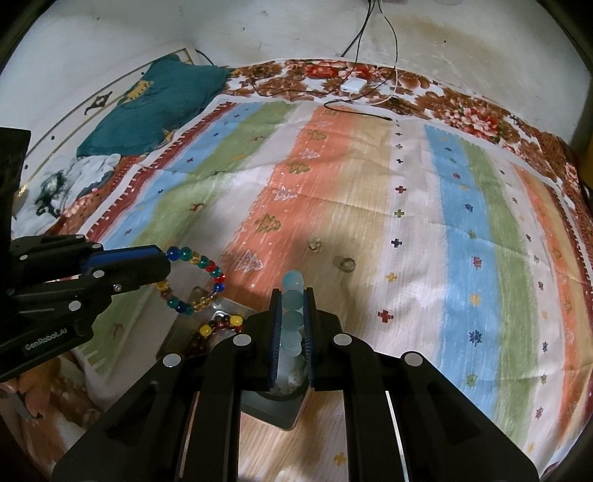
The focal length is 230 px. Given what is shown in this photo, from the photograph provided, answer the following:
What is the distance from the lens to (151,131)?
0.51 metres

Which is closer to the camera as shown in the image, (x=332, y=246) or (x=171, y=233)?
(x=332, y=246)

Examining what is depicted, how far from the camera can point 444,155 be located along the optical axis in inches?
17.09

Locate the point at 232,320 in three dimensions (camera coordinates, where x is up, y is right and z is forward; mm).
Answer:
(-88, -72, 241)

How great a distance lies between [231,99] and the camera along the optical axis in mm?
676

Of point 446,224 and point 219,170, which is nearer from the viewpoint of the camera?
point 446,224

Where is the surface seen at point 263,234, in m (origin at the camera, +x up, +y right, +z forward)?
(0.012, -0.047, 0.330)

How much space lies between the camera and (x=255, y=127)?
1.736 feet

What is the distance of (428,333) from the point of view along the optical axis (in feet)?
0.74

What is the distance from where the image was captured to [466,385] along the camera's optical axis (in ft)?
0.58

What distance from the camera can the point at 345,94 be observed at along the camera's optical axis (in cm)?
64.1

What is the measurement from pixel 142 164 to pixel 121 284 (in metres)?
0.56

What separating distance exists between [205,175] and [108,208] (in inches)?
10.29

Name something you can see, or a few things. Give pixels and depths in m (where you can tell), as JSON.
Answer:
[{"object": "pale blue bead bracelet", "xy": [291, 318]}, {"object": "grey metal box", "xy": [193, 326], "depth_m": 0.221}, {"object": "teal cushion", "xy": [148, 111], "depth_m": 0.524}]

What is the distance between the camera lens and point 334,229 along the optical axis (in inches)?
12.89

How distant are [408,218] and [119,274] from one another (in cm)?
36.3

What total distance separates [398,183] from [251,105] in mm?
539

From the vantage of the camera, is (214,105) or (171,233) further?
(214,105)
